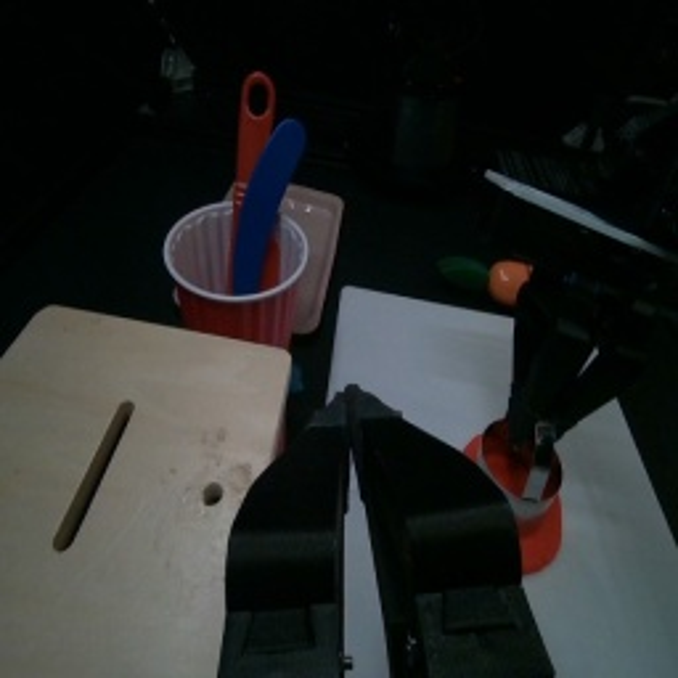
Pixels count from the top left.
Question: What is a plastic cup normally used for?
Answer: holding drinks

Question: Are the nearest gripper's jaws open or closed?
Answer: closed at the tips

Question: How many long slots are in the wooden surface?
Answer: one

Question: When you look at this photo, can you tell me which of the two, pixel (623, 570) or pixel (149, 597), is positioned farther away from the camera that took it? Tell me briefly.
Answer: pixel (623, 570)

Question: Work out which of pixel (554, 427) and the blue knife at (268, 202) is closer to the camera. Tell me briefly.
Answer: The nearer one is pixel (554, 427).

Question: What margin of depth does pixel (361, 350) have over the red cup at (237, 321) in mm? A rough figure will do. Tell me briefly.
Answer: Close to 122 mm.

